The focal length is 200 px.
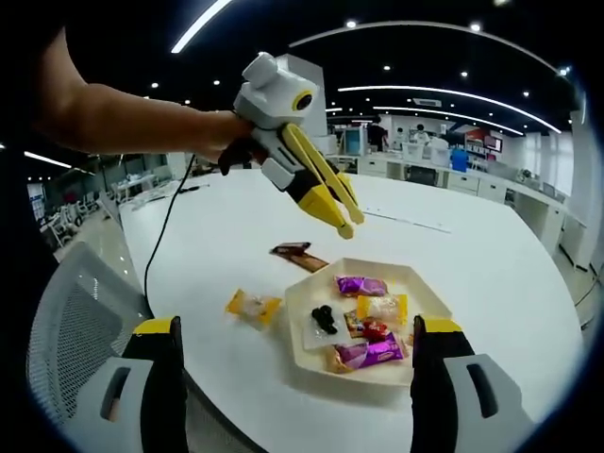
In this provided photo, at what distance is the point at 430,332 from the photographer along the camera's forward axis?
0.069 m

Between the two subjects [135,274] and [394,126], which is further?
[394,126]

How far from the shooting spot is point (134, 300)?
0.845ft

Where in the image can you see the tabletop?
[491,255]

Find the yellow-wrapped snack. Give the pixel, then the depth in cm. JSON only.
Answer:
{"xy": [381, 307], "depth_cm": 22.2}

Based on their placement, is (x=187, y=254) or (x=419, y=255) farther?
(x=187, y=254)

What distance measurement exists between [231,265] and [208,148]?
234 mm

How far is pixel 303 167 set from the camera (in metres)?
0.196

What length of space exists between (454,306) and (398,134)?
6.311 metres

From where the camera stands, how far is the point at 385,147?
3.817 meters

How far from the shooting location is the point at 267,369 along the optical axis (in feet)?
0.585

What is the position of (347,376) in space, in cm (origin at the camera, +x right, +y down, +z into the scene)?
(4.8, 14.5, 15.6)

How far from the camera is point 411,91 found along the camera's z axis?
3696 millimetres

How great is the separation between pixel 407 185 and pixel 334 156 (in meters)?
1.875

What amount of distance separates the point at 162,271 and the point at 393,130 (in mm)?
6480

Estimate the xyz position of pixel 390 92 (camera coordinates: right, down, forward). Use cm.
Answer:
(247.7, -379.9, 405.5)

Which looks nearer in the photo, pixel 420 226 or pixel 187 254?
pixel 187 254

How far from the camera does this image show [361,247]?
1.326ft

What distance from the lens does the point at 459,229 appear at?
439 millimetres
